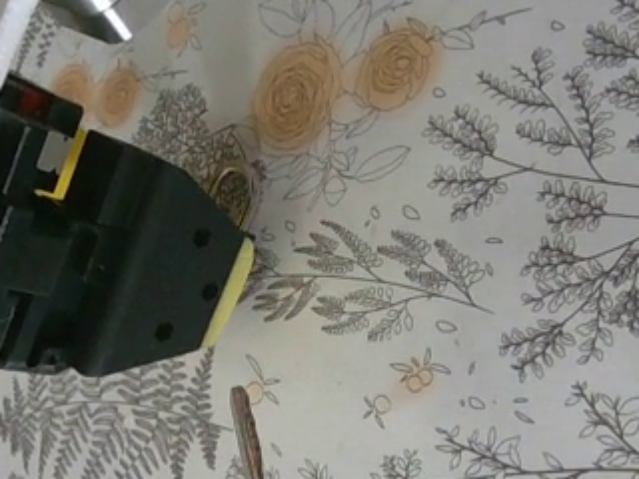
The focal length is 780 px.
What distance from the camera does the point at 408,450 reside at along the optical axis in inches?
8.72

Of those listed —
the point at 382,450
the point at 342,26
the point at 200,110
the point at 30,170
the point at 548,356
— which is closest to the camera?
the point at 30,170

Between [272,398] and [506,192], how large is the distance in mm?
101

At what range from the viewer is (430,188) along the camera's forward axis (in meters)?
0.236

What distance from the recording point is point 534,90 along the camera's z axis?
8.71 inches

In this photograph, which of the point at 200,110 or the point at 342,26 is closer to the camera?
the point at 342,26

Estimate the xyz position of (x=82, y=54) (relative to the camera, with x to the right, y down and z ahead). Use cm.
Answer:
(-11.2, -8.7, 37.4)

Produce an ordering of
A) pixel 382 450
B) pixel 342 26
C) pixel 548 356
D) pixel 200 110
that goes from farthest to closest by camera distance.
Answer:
pixel 200 110 → pixel 342 26 → pixel 382 450 → pixel 548 356

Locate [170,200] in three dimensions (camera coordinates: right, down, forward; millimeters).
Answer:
(-38, -10, 199)

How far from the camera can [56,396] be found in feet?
1.101

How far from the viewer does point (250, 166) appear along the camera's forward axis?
0.940 feet

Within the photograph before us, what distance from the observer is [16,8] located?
7.04 inches

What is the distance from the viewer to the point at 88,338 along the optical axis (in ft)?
0.667

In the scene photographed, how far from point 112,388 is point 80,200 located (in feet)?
0.450

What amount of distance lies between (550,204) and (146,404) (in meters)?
0.170

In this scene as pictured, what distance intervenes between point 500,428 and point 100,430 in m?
0.176

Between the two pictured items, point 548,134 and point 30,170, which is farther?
point 548,134

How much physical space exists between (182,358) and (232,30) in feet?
0.415

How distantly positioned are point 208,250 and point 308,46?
9.9cm

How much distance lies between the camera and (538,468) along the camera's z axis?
7.77 inches

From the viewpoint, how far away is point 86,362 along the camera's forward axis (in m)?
0.204

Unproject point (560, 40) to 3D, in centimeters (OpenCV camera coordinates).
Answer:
(6.5, -5.3, 22.0)

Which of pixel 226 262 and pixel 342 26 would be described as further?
pixel 342 26
